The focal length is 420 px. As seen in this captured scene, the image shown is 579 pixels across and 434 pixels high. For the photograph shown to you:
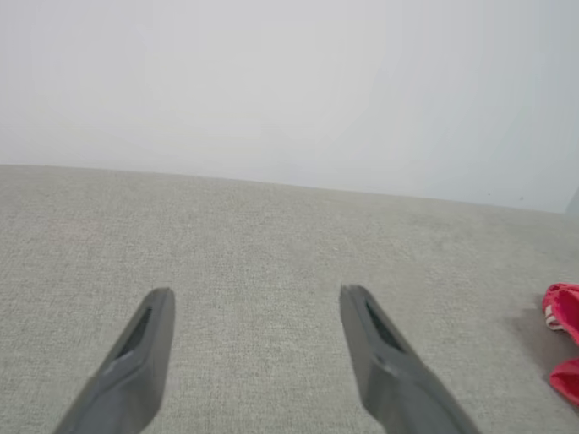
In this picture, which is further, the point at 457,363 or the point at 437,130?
the point at 437,130

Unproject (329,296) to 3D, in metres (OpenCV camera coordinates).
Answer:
(0.029, 0.060, 0.315)

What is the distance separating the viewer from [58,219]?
1.184 feet

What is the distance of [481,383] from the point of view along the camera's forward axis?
26.9 centimetres

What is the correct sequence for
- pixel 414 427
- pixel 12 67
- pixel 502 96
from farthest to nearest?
pixel 502 96, pixel 12 67, pixel 414 427

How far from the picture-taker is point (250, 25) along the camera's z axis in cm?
59.3

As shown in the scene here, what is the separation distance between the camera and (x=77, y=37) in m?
0.56

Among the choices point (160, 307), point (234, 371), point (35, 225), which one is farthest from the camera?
point (35, 225)

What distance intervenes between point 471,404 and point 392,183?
0.54m

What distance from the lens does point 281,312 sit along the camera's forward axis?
0.29 metres

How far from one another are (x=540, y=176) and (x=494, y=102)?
0.635 ft

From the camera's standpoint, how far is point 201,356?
24.9 centimetres

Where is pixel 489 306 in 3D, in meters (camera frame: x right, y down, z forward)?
(0.158, 0.072, 0.338)

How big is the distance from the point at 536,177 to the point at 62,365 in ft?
2.77

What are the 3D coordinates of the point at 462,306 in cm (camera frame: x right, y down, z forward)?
(13.4, 7.0, 33.2)

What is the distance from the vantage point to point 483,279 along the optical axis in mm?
373

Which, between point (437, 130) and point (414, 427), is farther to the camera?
point (437, 130)

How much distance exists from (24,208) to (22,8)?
0.33 meters

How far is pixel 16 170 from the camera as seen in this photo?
45.2 centimetres

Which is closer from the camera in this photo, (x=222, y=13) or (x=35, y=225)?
(x=35, y=225)

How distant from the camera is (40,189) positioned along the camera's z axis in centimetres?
41.4

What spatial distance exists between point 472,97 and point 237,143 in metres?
0.39

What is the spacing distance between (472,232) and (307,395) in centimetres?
29.5
